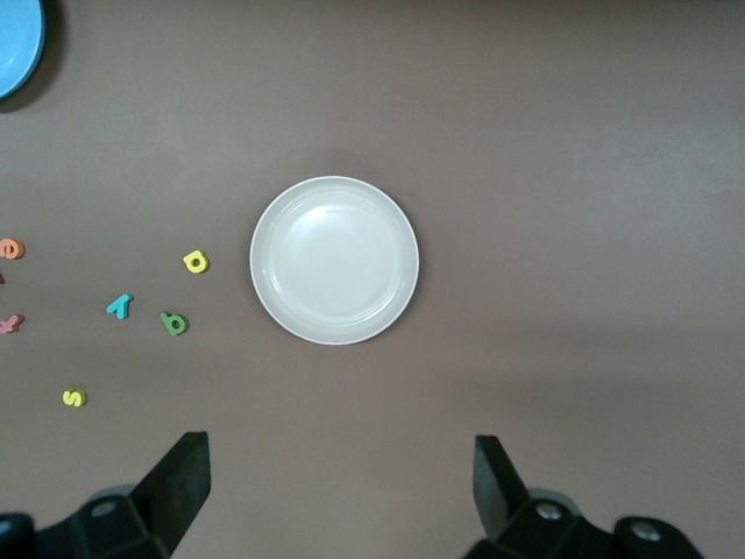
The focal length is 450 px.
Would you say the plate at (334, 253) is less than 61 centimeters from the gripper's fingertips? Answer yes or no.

Yes.

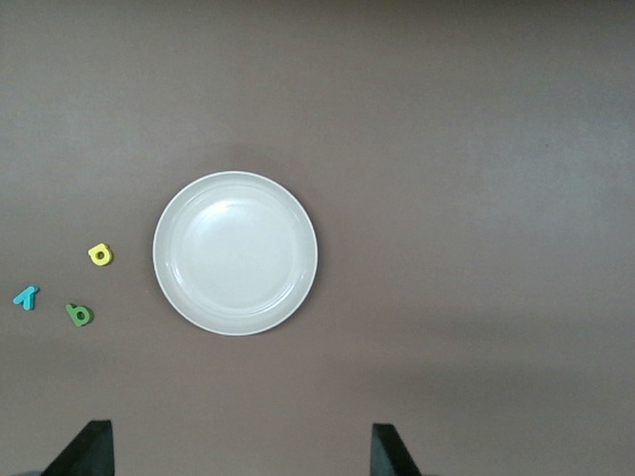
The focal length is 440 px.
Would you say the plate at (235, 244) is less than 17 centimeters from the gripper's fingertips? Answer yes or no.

No.

